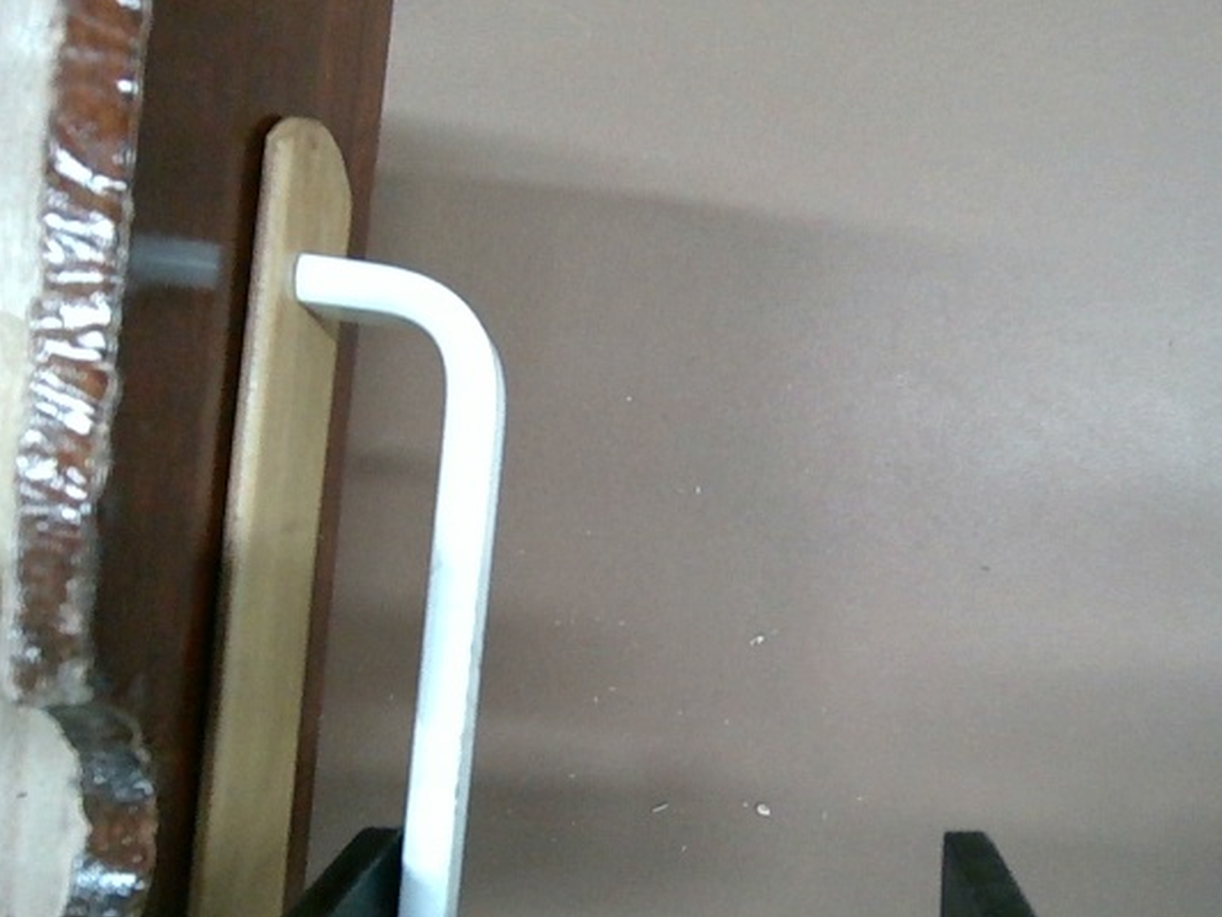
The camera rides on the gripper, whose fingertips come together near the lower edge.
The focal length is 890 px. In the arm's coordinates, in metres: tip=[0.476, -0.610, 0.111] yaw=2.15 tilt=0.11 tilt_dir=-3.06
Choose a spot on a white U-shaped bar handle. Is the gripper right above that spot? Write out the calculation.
White U-shaped bar handle: at (338, 288)
Going straight down, the gripper lands at: (684, 740)
Gap right in the image ≈ -0.049 m
Gap up in the image ≈ 0.102 m
Image right, in the arm's axes = (cos(yaw), sin(yaw)) = (cos(2.15), sin(2.15)) = (-0.547, 0.837)
Image up, in the arm's axes = (-sin(yaw), cos(yaw)) = (-0.837, -0.547)
Move = gap right × image right + gap up × image up = -0.049 × (-0.547, 0.837) + 0.102 × (-0.837, -0.547) = (-0.059, -0.097) m
New position = tip + move = (0.476, -0.610) + (-0.059, -0.097) = (0.417, -0.707) m
Distance to move = √((-0.059)² + (-0.097)²) = 0.114 m
Lined up (within 0.02 m)? 0.114 ≥ 0.02, so no
